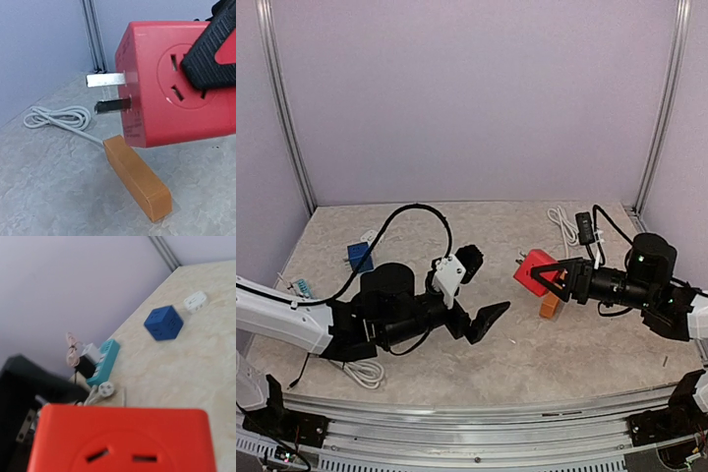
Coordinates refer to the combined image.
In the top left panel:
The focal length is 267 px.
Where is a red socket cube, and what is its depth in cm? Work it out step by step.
Location: (165, 110)
Opposite edges: (175, 21), (191, 140)
Size in pixels = sqrt((191 - 175)**2 + (140 - 21)**2) = 120 px
Physical size ~ 5.7 cm
Depth = focal length * physical size / size in pixels = 267 * 5.7 / 120 = 12.7 cm
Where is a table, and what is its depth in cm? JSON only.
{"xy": [23, 198], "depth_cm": 40.6}
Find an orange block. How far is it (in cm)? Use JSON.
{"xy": [139, 179], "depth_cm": 34.7}
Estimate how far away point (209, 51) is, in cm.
11.5
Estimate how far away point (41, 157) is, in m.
0.49
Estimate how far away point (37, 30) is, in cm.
63.6
